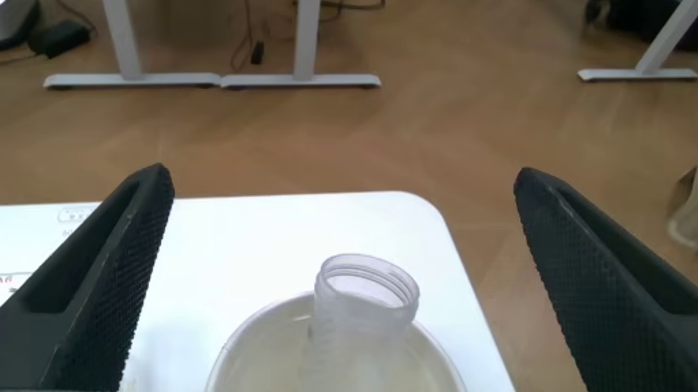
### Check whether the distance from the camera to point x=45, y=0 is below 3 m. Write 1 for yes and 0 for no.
1

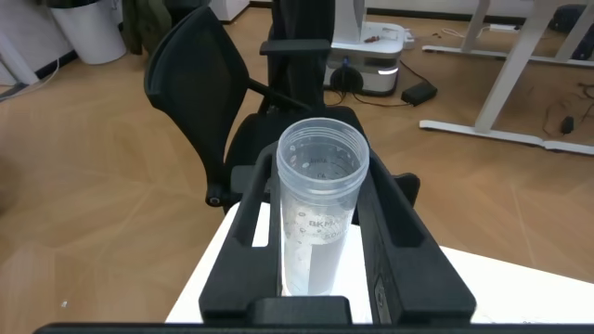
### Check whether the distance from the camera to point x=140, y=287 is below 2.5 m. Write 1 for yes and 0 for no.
1

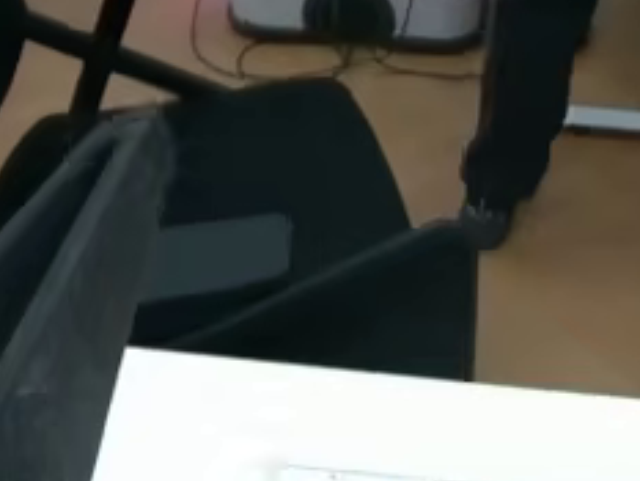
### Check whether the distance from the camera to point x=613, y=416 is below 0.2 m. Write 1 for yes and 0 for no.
0

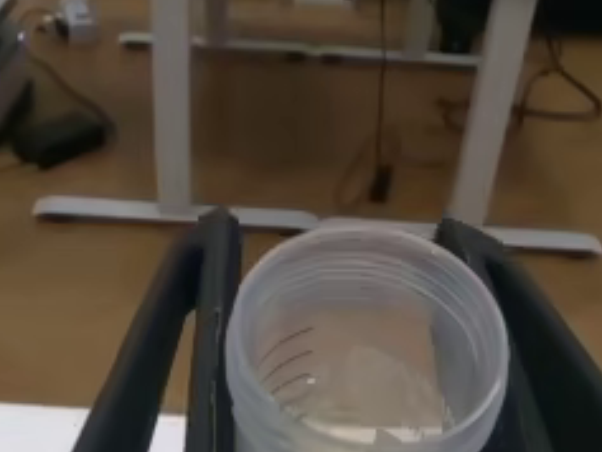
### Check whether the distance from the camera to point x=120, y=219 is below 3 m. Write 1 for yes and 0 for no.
1

